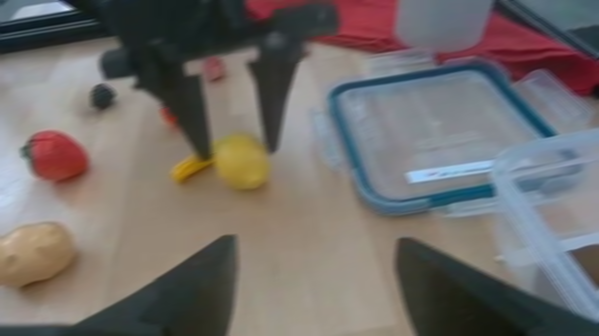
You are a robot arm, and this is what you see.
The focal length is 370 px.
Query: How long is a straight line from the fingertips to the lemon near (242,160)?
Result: around 18.0 cm
